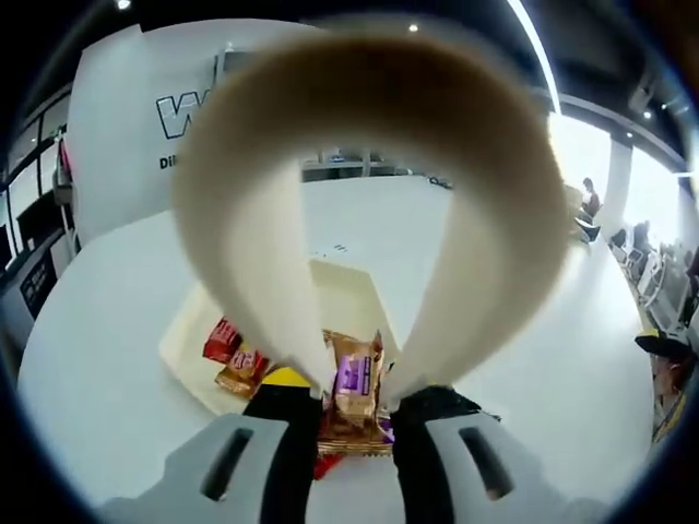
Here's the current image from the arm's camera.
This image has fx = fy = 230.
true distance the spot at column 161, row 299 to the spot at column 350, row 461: 28.7 cm
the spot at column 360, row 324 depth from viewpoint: 20.6 cm
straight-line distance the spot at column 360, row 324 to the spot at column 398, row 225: 30.8 cm
